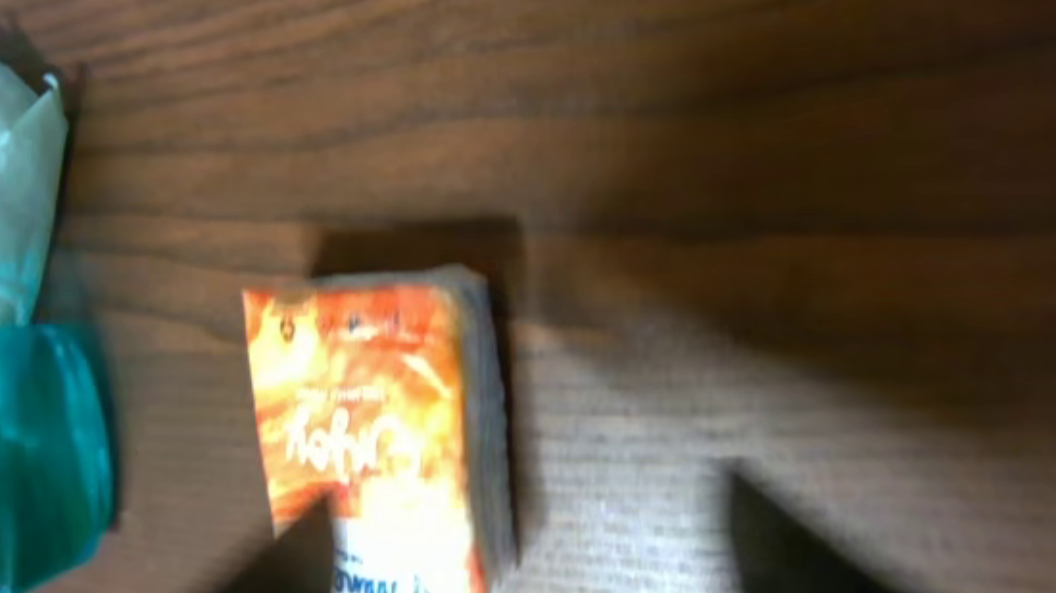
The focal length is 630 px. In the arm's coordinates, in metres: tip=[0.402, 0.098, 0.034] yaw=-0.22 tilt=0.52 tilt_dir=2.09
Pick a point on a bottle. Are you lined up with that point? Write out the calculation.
Bottle: at (6, 436)
Going straight down, the gripper lands at: (585, 446)
Gap right in the picture ≈ -0.155 m
Gap up in the picture ≈ -0.008 m
Picture right, in the arm's axes = (cos(yaw), sin(yaw)) = (cos(-0.22), sin(-0.22)) = (0.976, -0.218)
Picture up, in the arm's axes = (-sin(yaw), cos(yaw)) = (0.218, 0.976)
Move = gap right × picture right + gap up × picture up = -0.155 × (0.976, -0.218) + (-0.008) × (0.218, 0.976) = (-0.153, 0.026) m
Goal = tip + move = (0.402, 0.098) + (-0.153, 0.026) = (0.249, 0.124) m
Length of the move = √((-0.153)² + 0.026²) = 0.155 m
Lined up (within 0.02 m)? 0.155 ≥ 0.02, so no
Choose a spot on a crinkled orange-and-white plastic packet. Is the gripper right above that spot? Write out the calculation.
Crinkled orange-and-white plastic packet: at (377, 388)
Going straight down, the gripper lands at: (585, 446)
Gap right in the picture ≈ -0.035 m
Gap up in the picture ≈ 0.015 m
Picture right, in the arm's axes = (cos(yaw), sin(yaw)) = (cos(-0.22), sin(-0.22)) = (0.976, -0.218)
Picture up, in the arm's axes = (-sin(yaw), cos(yaw)) = (0.218, 0.976)
Move = gap right × picture right + gap up × picture up = -0.035 × (0.976, -0.218) + 0.015 × (0.218, 0.976) = (-0.031, 0.022) m
Goal = tip + move = (0.402, 0.098) + (-0.031, 0.022) = (0.371, 0.120) m
Length of the move = √((-0.031)² + 0.022²) = 0.038 m
Lined up (within 0.02 m)? 0.038 ≥ 0.02, so no
